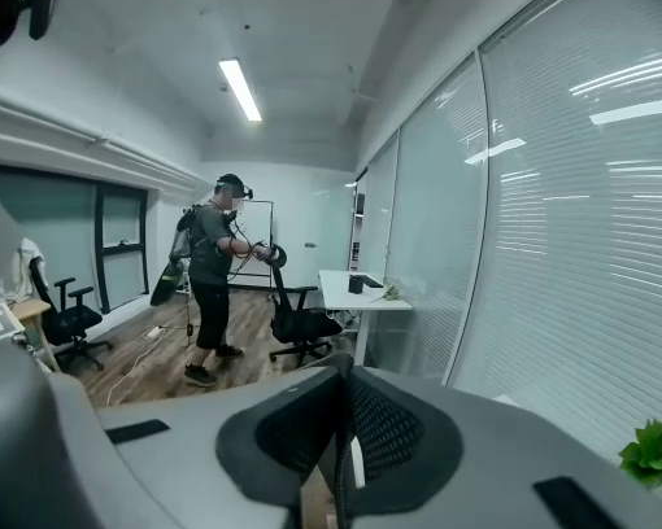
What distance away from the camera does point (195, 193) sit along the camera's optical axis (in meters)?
3.65

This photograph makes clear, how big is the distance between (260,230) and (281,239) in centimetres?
46.4

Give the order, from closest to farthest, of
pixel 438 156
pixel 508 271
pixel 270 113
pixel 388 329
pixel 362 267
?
pixel 508 271 → pixel 438 156 → pixel 388 329 → pixel 362 267 → pixel 270 113

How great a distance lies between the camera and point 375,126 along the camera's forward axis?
255.9 cm

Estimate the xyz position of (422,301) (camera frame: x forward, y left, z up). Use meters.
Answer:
(1.238, -0.622, -0.252)

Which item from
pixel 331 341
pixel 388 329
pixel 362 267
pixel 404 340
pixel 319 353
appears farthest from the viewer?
pixel 362 267

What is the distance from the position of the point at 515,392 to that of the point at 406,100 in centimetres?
238.6

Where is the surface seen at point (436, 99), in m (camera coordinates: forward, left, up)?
(1.085, -0.749, 1.239)

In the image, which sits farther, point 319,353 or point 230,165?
point 230,165

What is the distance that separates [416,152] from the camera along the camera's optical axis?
4.683 feet

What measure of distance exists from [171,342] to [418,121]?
3.35 meters

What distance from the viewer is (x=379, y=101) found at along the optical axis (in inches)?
94.87

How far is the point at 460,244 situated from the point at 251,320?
2.71 metres

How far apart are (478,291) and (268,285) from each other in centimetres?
370.6

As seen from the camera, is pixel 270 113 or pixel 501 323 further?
pixel 270 113

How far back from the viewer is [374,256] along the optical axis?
233.7cm

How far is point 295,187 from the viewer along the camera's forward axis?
3833 mm

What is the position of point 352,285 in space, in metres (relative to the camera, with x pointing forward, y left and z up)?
(1.586, -0.173, -0.175)

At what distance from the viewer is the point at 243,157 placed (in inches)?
144.43

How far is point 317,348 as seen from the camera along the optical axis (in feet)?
7.00

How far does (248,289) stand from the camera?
394.7 cm

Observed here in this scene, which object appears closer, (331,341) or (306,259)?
(331,341)

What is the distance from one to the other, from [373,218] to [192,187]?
3694mm
